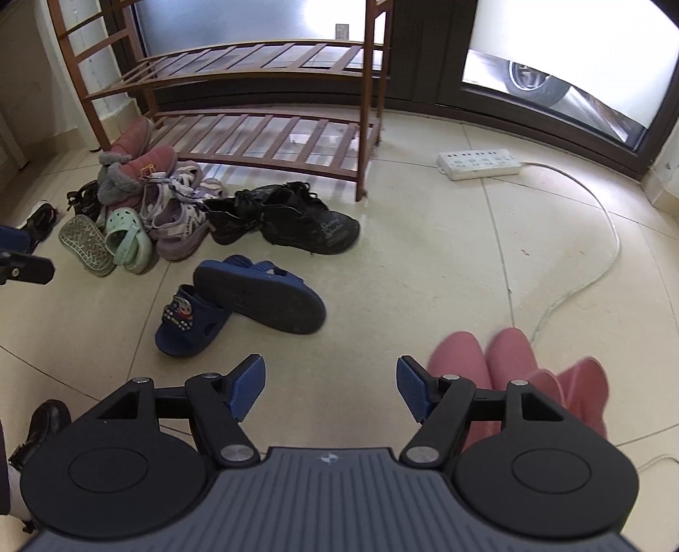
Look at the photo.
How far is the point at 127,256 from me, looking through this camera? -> approximately 46.4 centimeters
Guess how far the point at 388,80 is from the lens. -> approximately 70.6 centimeters
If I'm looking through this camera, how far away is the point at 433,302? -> approximately 47.4 centimeters
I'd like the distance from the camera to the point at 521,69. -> approximately 62.4 centimeters
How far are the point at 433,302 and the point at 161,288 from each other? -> approximately 45.0 centimeters
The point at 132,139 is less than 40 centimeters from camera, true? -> no
